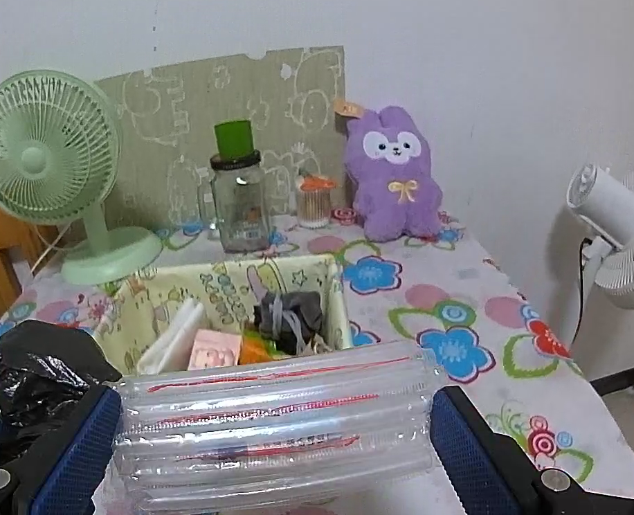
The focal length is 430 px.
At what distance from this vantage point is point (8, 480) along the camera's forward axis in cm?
6.0

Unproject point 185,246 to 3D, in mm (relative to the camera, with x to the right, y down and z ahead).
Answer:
(-208, -19, 655)

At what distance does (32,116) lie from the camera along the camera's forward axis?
1.342 ft

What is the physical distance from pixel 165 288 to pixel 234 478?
0.305 meters

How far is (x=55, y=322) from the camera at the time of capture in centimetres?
47.9

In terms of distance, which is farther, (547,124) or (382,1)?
(547,124)

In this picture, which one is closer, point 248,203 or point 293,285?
point 293,285

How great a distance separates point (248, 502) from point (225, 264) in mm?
290

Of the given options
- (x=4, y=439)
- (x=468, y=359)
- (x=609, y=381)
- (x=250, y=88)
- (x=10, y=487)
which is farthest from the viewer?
(x=609, y=381)

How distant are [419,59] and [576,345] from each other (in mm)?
856

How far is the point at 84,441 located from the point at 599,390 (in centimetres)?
148.1

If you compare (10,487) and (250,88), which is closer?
(10,487)

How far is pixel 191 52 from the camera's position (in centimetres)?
60.6

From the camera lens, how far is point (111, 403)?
0.098 metres

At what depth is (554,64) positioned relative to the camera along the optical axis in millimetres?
664

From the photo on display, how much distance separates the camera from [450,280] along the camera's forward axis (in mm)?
513

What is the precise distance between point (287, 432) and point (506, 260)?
0.841 metres

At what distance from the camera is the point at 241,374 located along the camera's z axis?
4.65 inches

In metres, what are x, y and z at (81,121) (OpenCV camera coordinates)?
(-0.277, -0.167, 0.435)

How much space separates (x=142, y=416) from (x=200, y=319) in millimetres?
251

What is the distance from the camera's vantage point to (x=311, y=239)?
0.638 m

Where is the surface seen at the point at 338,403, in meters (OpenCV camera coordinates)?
(0.006, 0.040, 0.111)

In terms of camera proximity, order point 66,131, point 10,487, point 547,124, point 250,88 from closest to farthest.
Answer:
point 10,487
point 66,131
point 250,88
point 547,124
